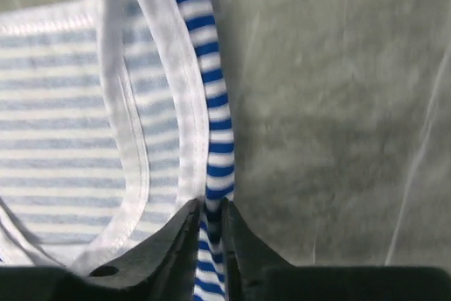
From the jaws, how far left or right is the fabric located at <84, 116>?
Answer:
0.059 meters left
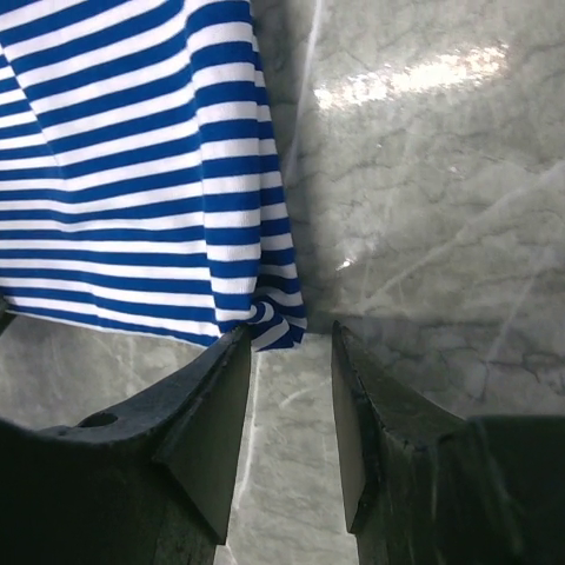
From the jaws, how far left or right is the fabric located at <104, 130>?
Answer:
0.068 meters left
